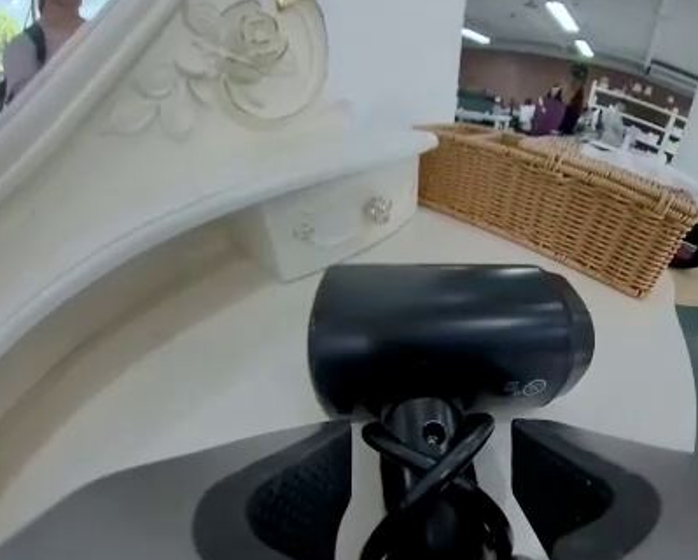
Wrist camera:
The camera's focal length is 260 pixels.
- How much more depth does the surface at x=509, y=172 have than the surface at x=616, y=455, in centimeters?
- approx. 17.2 cm
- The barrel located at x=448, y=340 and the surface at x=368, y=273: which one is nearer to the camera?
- the barrel located at x=448, y=340
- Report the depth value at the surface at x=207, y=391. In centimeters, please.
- approx. 16.0 cm
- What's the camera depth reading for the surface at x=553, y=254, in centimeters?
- approx. 20.5 cm
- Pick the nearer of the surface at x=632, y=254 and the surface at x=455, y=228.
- the surface at x=632, y=254
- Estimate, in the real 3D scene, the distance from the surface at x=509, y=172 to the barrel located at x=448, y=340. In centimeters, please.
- approx. 21.9 cm
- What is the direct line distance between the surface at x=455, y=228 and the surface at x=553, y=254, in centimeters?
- approx. 10.8 cm
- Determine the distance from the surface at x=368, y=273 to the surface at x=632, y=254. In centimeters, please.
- approx. 23.3 cm
